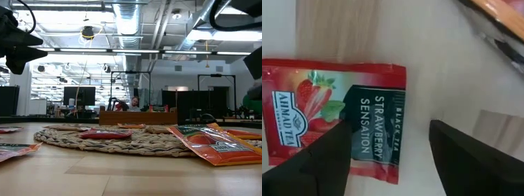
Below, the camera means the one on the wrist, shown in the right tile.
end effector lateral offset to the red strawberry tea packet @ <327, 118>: left: 0.03 metres
